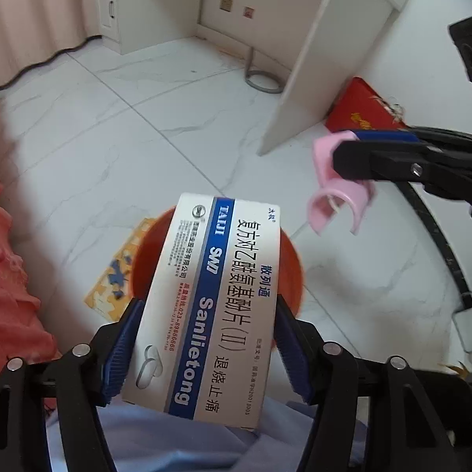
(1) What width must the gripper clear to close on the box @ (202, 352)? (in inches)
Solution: roughly 2.2 inches
